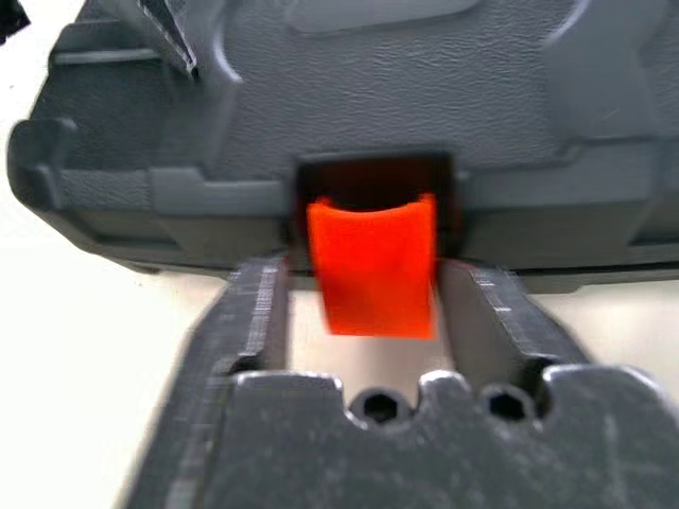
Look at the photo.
- I'd like the distance from the camera to pixel (x=514, y=282). Answer in cm. Use a full sentence.
- Pixel (x=514, y=282) is at a depth of 8.8 centimetres.
- ok so pixel (x=255, y=298) and pixel (x=644, y=329), which one is further away from the camera in this shot
Use a full sentence.
- For pixel (x=255, y=298) versus pixel (x=644, y=329), the deeper object is pixel (x=644, y=329).
- Depth of pixel (x=623, y=357) from the viewer (cm)? Use a full sentence.
- Pixel (x=623, y=357) appears at a camera distance of 12.9 centimetres.
- need distance pixel (x=334, y=155) to pixel (x=255, y=298)
Answer in cm. Use a full sentence.
- The distance separating pixel (x=334, y=155) and pixel (x=255, y=298) is roughly 4.4 centimetres.
- please estimate depth for pixel (x=471, y=85)
Answer in cm. Use a full sentence.
- The camera depth at pixel (x=471, y=85) is 10.9 centimetres.
